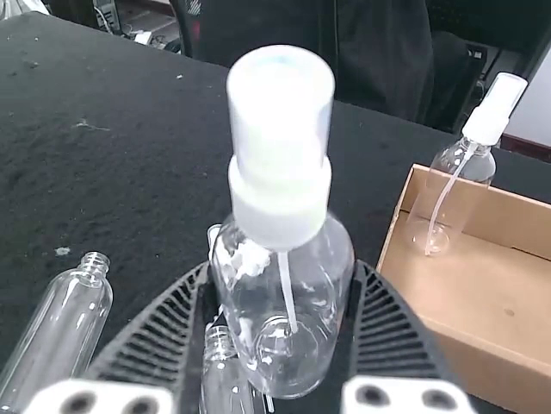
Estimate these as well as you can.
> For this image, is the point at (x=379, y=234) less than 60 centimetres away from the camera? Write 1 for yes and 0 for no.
1
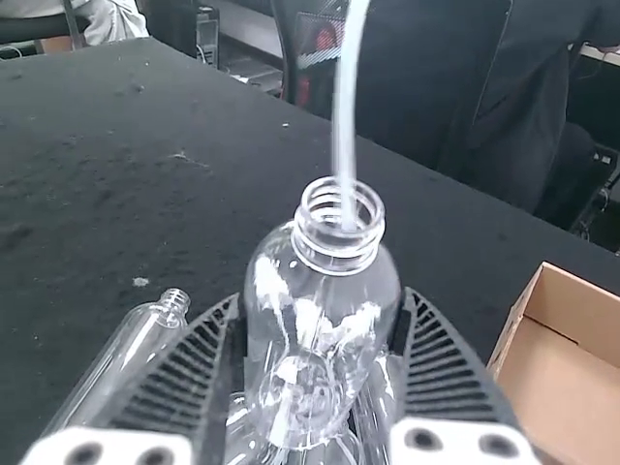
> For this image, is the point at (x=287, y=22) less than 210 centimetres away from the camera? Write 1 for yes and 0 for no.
1
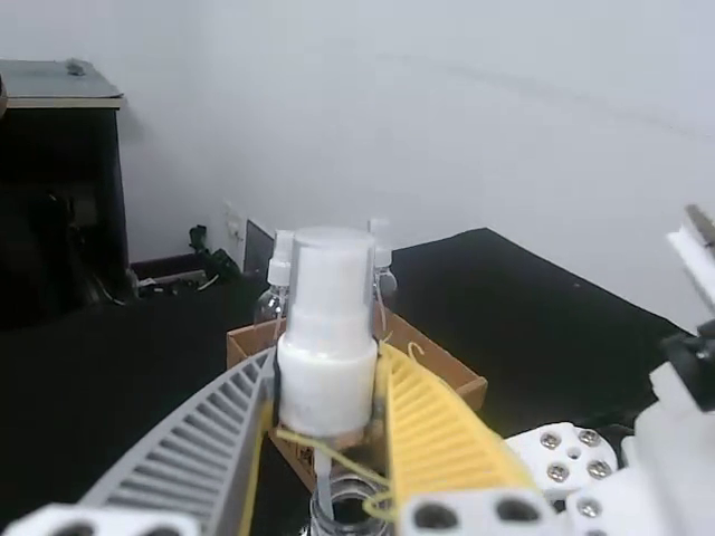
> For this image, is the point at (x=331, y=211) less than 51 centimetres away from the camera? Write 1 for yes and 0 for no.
0
